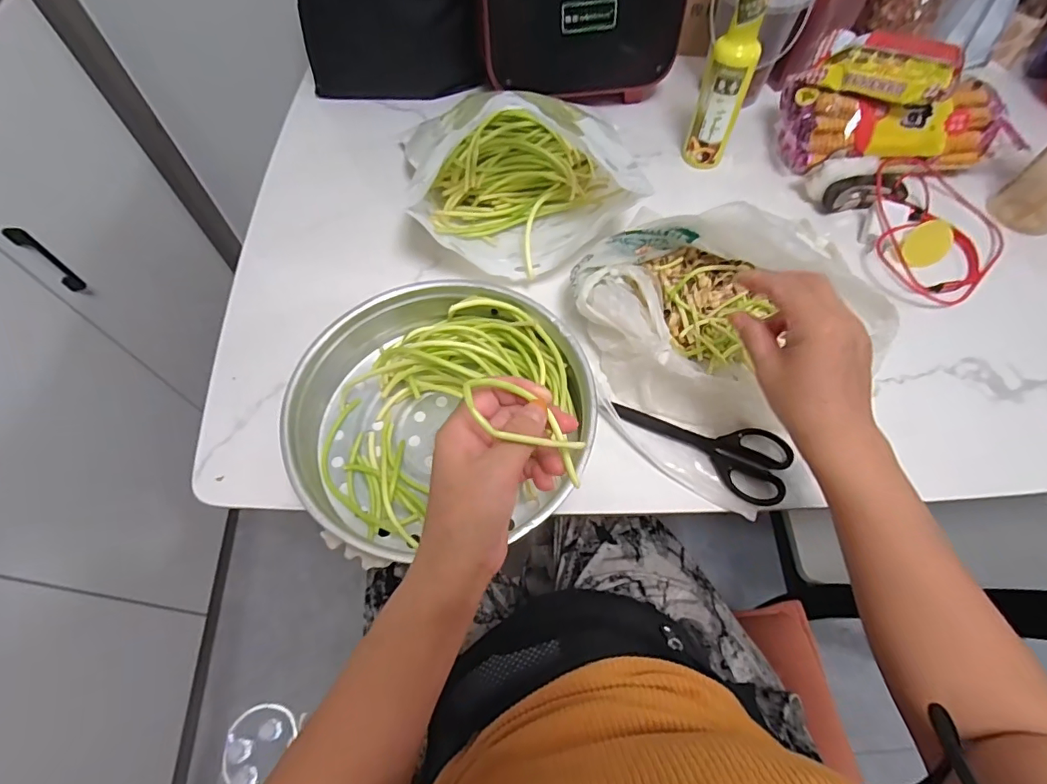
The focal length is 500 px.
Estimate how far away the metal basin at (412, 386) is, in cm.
44.8
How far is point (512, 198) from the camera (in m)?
0.493
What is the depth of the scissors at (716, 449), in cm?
45.4
